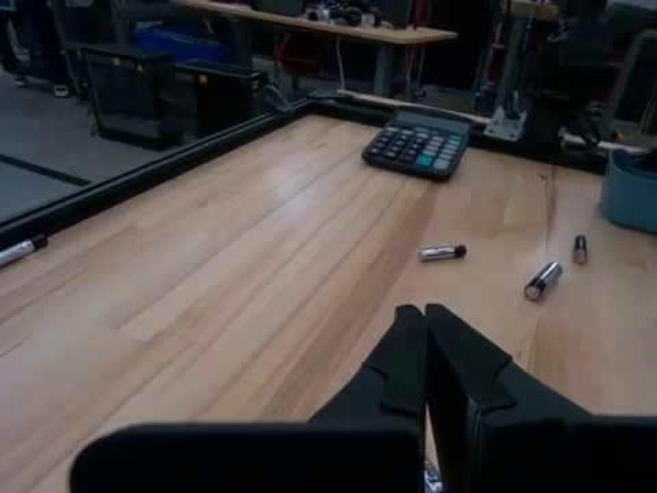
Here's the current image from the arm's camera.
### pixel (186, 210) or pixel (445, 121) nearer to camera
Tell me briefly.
Pixel (186, 210) is closest.

